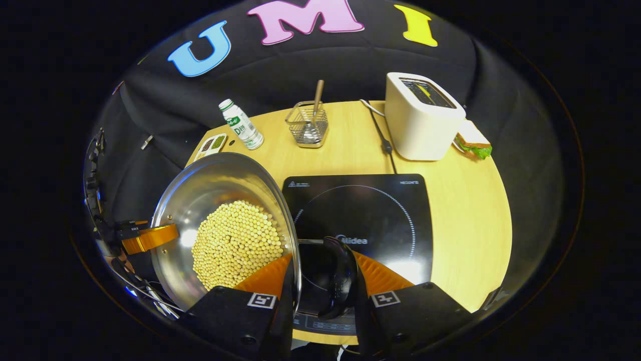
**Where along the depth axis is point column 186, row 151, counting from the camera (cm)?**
About 69.6cm.

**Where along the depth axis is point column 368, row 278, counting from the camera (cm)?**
About 8.8cm.

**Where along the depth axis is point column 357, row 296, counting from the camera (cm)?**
About 6.8cm.

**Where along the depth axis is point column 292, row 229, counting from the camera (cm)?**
About 11.5cm.

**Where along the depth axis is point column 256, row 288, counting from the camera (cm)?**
About 7.4cm.

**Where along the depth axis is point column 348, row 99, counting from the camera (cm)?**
About 62.2cm.

